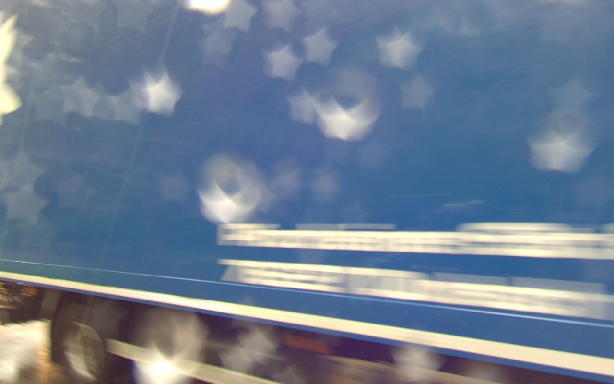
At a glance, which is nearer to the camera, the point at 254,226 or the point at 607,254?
the point at 607,254

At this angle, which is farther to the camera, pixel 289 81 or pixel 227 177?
pixel 227 177

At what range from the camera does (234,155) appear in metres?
2.67

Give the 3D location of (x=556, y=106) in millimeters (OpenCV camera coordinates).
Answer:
(908, -302, 1753)

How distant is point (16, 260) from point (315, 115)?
11.3ft

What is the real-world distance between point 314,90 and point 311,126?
18 cm

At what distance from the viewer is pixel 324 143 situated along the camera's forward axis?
2257mm

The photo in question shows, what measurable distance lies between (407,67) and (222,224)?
130 cm

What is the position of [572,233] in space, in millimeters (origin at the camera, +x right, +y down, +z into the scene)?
(943, 143, 1690)

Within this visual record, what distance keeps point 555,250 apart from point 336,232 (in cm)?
95

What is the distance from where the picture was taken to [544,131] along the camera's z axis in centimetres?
176

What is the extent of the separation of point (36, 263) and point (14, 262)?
0.52 m

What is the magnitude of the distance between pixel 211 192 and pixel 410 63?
1.37 metres

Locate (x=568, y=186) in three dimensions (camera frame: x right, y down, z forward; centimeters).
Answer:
(93, -2, 171)

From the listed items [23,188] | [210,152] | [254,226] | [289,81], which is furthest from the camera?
[23,188]

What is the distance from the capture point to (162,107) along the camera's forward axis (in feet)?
10.0

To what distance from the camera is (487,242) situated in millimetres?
1865

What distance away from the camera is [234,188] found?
266cm

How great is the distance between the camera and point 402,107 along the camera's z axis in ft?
6.66

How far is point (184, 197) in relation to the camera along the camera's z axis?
297 cm

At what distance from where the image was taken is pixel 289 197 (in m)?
2.48

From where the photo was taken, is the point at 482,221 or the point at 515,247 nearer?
the point at 515,247

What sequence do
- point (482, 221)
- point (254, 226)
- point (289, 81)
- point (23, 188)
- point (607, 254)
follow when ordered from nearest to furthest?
point (607, 254) < point (482, 221) < point (289, 81) < point (254, 226) < point (23, 188)
